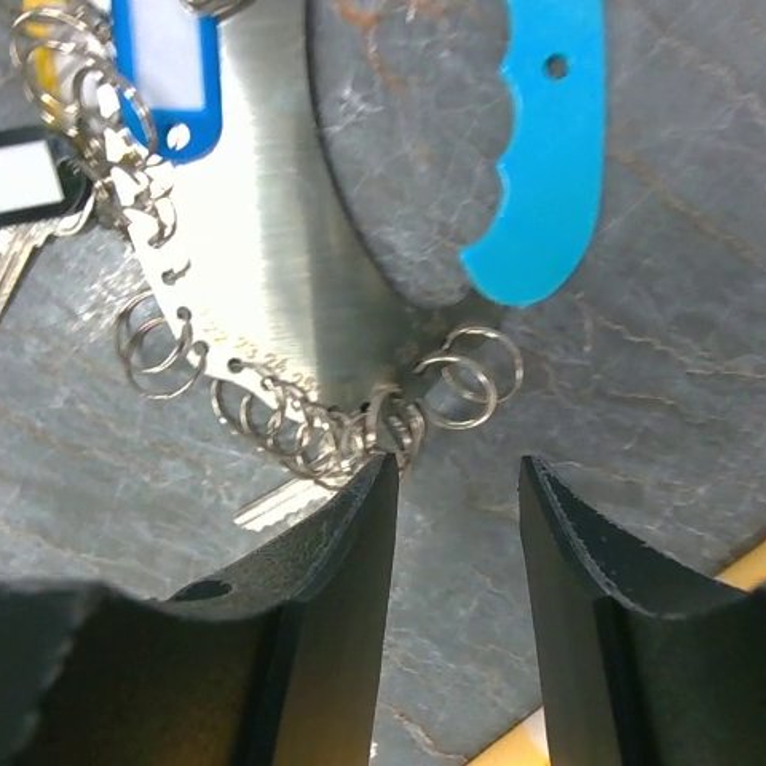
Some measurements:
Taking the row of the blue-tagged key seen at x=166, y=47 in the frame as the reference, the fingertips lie below it.
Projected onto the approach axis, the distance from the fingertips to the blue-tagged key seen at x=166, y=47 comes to 80 millimetres.
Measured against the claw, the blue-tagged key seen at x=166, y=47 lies left.
